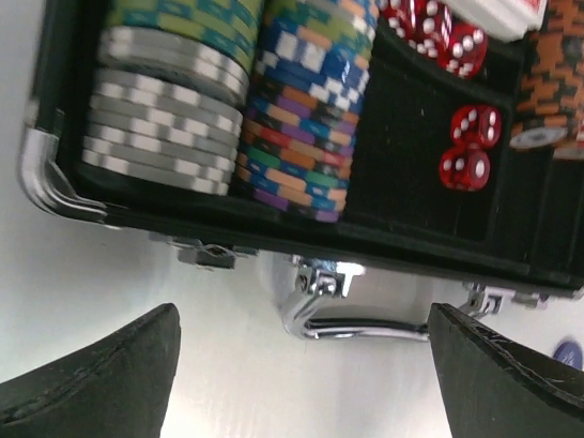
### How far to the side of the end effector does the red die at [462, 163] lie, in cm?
Right 7.5 cm

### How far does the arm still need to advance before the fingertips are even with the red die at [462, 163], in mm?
Around 93 mm

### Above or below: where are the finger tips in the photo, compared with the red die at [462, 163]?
Below

